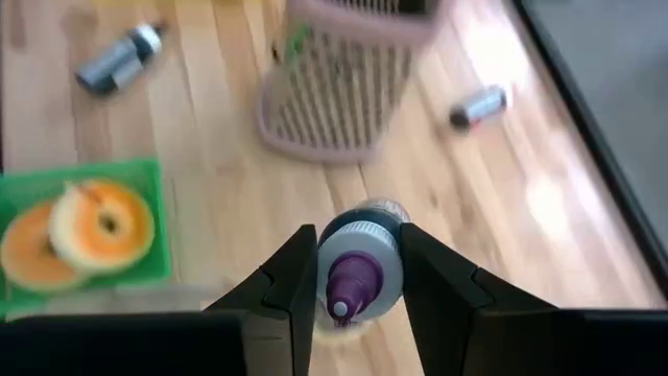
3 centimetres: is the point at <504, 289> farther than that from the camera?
yes
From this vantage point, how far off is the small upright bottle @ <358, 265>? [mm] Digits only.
91
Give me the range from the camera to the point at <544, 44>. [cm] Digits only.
54.3
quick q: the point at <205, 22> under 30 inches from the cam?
yes
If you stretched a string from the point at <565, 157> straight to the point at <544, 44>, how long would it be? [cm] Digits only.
19.3
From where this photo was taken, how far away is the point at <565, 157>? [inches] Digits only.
19.4
